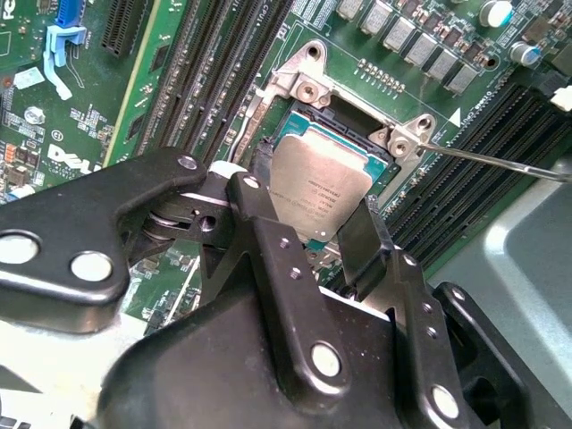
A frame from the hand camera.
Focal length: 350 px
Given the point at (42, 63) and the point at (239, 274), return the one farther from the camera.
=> the point at (42, 63)
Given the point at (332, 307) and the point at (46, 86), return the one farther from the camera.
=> the point at (46, 86)
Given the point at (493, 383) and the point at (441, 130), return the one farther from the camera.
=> the point at (441, 130)
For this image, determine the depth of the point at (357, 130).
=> 152 mm
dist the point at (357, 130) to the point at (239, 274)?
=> 91 mm
